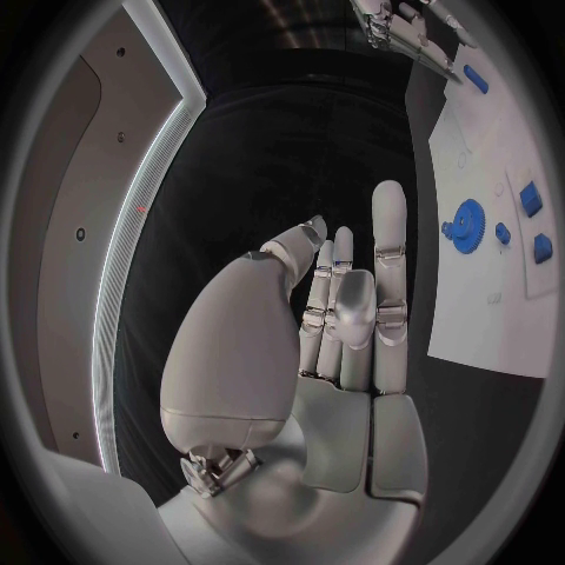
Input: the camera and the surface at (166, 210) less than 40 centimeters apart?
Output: nope
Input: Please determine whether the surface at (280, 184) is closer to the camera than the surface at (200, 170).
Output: yep
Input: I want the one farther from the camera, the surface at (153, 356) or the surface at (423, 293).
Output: The surface at (153, 356).
